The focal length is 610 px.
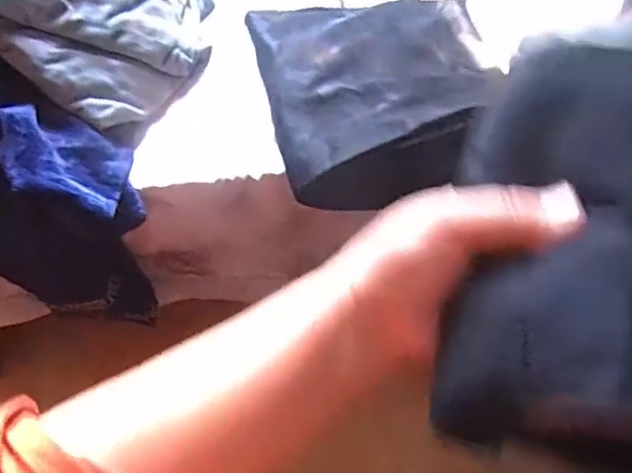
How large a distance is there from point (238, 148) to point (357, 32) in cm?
16.5

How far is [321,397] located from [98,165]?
33.7 centimetres

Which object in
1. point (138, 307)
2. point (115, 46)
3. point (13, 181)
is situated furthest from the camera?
point (138, 307)

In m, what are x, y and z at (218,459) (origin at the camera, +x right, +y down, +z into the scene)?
(-0.052, 0.114, 0.313)

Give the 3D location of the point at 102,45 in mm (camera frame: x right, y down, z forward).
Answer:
(-214, -191, 580)

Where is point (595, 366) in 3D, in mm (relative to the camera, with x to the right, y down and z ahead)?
(118, 56, 289)

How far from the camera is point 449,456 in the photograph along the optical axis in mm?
920

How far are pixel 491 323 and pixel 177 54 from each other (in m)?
0.461

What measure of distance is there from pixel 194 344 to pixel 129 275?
302 mm

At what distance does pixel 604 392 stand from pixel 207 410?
17.9 centimetres

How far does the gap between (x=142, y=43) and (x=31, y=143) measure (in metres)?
0.169

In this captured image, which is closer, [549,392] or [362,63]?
[549,392]

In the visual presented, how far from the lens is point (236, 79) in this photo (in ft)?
2.162

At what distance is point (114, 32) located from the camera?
1.933 ft

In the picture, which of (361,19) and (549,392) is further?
(361,19)

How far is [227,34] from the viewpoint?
2.235 ft

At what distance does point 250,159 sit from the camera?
0.607m

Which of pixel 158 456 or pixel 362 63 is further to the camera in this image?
pixel 362 63

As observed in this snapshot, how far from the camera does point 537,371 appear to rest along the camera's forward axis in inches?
11.78

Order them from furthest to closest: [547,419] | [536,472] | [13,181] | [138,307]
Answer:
1. [536,472]
2. [138,307]
3. [13,181]
4. [547,419]

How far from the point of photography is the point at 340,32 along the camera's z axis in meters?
0.619

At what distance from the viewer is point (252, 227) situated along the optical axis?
0.645 meters

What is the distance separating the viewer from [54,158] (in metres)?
0.519
